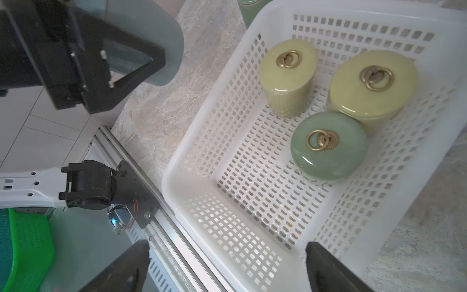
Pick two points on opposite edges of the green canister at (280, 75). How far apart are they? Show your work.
True size ≈ 7.6 cm
Edge pixels: (259, 72), (311, 81)
Size in the image = √((311 - 259)² + (81 - 72)²) = 53 px
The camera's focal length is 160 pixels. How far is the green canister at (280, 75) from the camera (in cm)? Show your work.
Distance = focal length · true size / size in the image = 160 · 7.6 / 53 = 22.9 cm
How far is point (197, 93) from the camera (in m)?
0.440
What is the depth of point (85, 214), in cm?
52.7
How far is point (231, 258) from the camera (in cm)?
22.2
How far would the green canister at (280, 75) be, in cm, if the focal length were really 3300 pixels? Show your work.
Distance = focal length · true size / size in the image = 3300 · 7.6 / 53 = 473.2 cm
